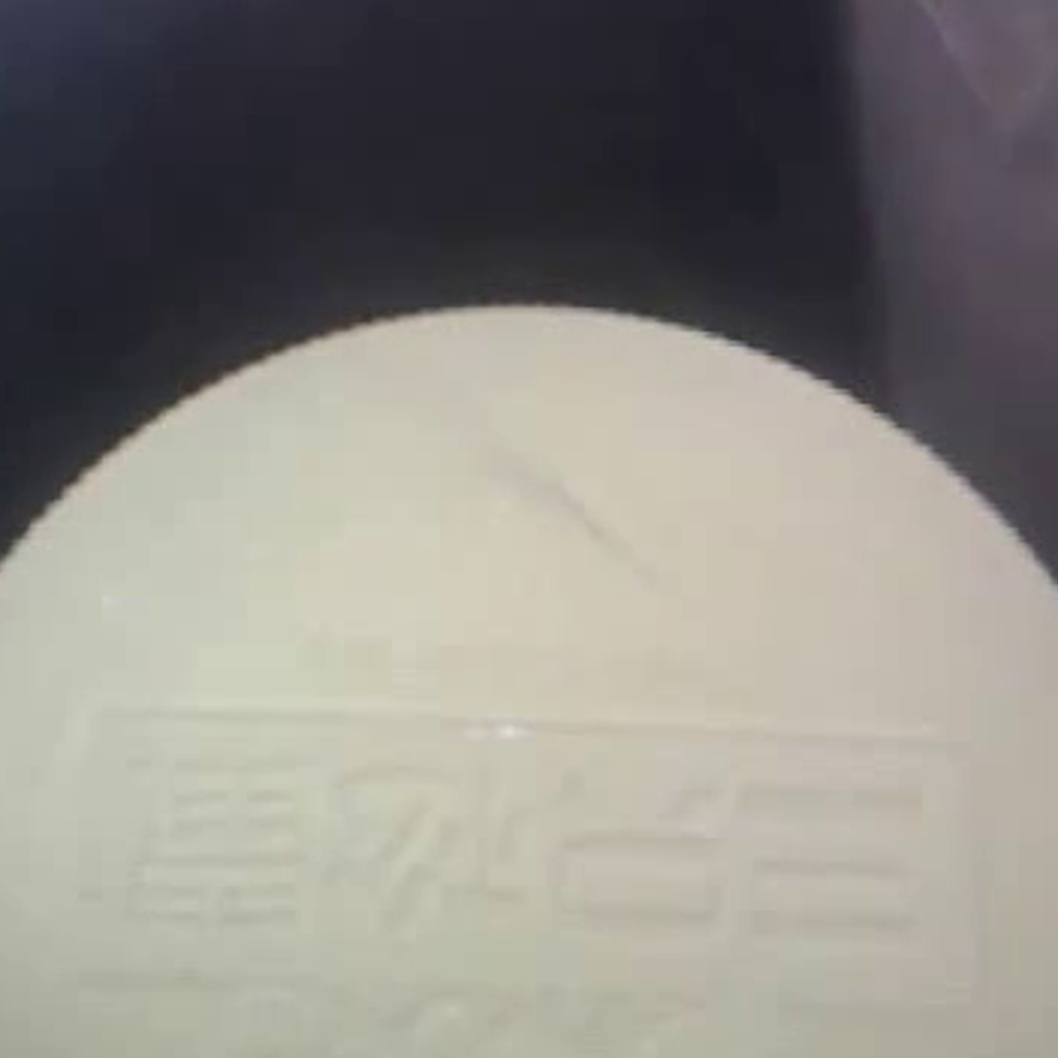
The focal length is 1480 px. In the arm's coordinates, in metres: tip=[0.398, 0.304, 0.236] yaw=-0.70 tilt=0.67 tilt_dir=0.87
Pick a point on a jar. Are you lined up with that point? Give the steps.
Jar: at (522, 821)
Going straight down, the gripper lands at: (525, 877)
Offset right in the picture ~ -0.001 m
Offset up in the picture ~ 0.001 m
Picture right, in the arm's axes = (cos(yaw), sin(yaw)) = (cos(-0.70), sin(-0.70)) = (0.765, -0.644)
Picture up, in the arm's axes = (-sin(yaw), cos(yaw)) = (0.644, 0.765)
Move = offset right * picture right + offset up * picture up = -0.001 * (0.765, -0.644) + 0.001 * (0.644, 0.765) = (0.000, 0.001) m
Target = tip + move = (0.398, 0.304) + (0.000, 0.001) = (0.398, 0.305) m
Distance to move = sqrt(0.000**2 + 0.001**2) = 0.001 m
Lined up (within 0.02 m)? 0.001 < 0.02, so yes
